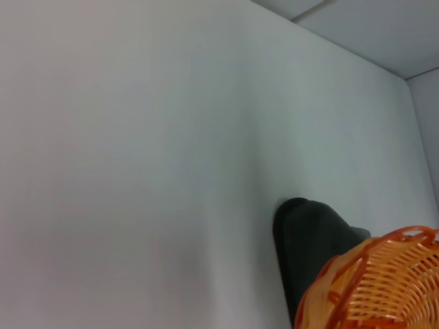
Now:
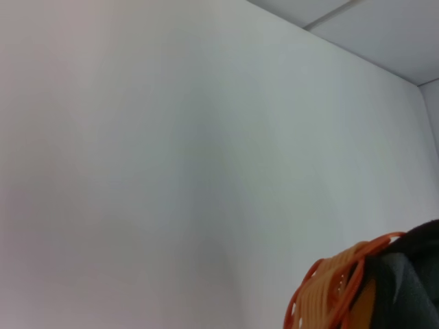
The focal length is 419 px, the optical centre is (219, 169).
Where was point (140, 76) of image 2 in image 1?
[123, 68]
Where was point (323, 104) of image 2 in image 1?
[310, 97]
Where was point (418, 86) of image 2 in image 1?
[406, 79]
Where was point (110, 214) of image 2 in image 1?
[92, 207]
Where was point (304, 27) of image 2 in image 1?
[292, 19]
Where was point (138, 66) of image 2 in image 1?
[122, 58]
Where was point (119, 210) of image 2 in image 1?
[101, 203]
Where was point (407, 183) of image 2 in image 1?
[394, 176]
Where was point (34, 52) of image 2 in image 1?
[14, 43]
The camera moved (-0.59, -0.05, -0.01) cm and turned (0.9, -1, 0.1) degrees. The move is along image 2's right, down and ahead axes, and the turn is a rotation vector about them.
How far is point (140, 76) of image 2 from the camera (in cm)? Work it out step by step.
Same point in image 1: (123, 68)
Lens distortion: small
Corrected for the turn = (123, 68) rotated by (-0.9, 1, -0.1) degrees = (131, 75)
Disparity in x = 131 − 140 = -9 px, too small to triangulate
Depth ≈ 30.4 cm
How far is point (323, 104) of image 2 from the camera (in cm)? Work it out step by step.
Same point in image 1: (310, 97)
Lens distortion: small
Corrected for the turn = (310, 97) rotated by (-0.9, 1, -0.1) degrees = (317, 103)
Disparity in x = 317 − 323 = -6 px, too small to triangulate
Depth ≈ 48.5 cm
